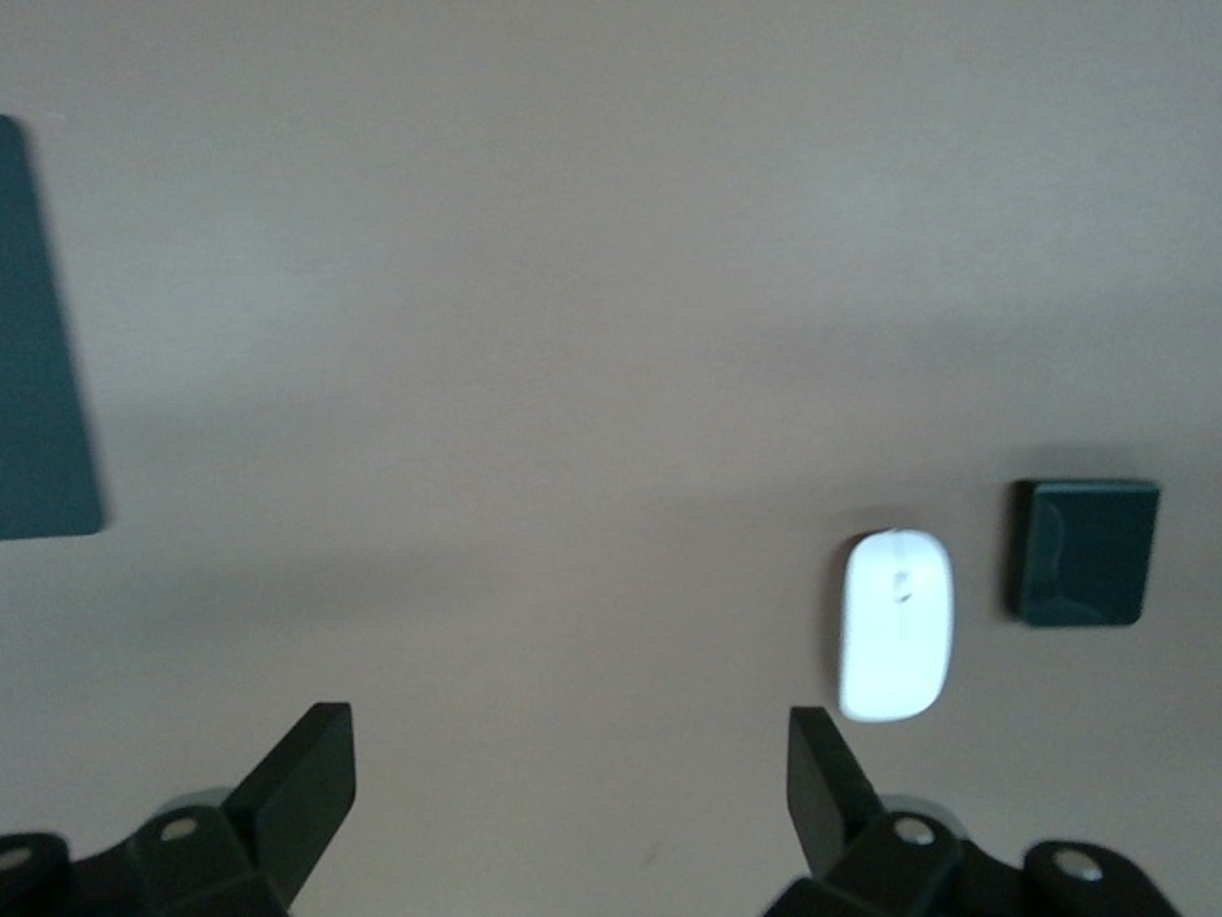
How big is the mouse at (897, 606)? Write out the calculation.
True size ~ 11.0 cm
Edge pixels: (893, 720), (901, 530)
Size in pixels = sqrt((901 - 893)**2 + (720 - 530)**2) = 190 px
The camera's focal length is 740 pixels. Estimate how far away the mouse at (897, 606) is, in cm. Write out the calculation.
Depth = focal length * true size / size in pixels = 740 * 11.0 / 190 = 42.8 cm
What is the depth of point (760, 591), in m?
0.416
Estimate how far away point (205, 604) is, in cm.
40.2
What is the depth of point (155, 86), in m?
0.350
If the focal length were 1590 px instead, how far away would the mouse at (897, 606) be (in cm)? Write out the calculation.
Depth = focal length * true size / size in pixels = 1590 * 11.0 / 190 = 92.1 cm
